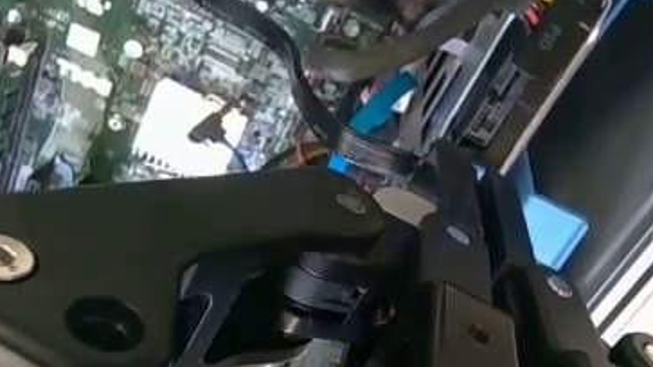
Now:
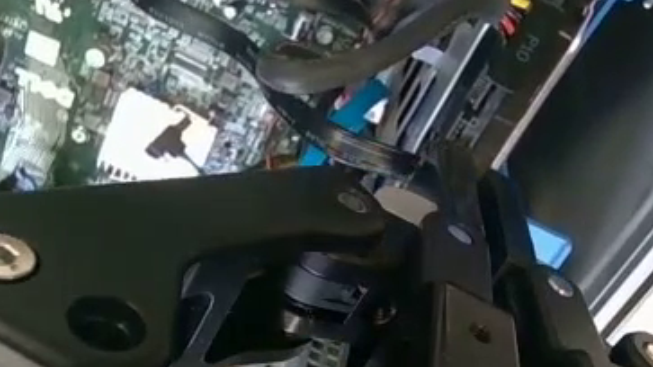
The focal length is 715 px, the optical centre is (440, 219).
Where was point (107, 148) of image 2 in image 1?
[141, 136]
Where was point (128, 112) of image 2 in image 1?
[164, 101]
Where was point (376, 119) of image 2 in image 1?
[402, 109]
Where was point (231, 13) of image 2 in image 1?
[263, 7]
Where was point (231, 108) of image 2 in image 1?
[260, 98]
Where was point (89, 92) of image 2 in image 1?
[126, 82]
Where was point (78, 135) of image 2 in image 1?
[114, 123]
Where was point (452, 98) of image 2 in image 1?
[476, 87]
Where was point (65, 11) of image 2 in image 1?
[106, 4]
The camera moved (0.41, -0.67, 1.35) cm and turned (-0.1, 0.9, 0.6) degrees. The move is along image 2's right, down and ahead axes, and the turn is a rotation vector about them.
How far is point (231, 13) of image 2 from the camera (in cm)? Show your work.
In image 1: (263, 7)
Lens distortion: small
Corrected for the turn = (263, 7) rotated by (0.1, -0.9, -0.6) degrees = (249, 7)
Disparity in x = 249 − 231 = 18 px
Pixels from centre = 249 − 440 = -191 px
Depth = (focal length × move right − pixels from centre × move ahead) ÷ disparity = (715 × 0.41 − (-191) × 1.35) ÷ 18 = (293.15 − (-257.85)) ÷ 18 = 551 ÷ 18 = 30.6 cm
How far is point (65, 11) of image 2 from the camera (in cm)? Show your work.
In image 1: (106, 4)
Lens distortion: small
Corrected for the turn = (106, 4) rotated by (0.1, -0.9, -0.6) degrees = (90, 5)
Disparity in x = 90 − 65 = 25 px
Pixels from centre = 90 − 440 = -350 px
Depth = (focal length × move right − pixels from centre × move ahead) ÷ disparity = (715 × 0.41 − (-350) × 1.35) ÷ 25 = (293.15 − (-472.5)) ÷ 25 = 765.65 ÷ 25 = 30.6 cm
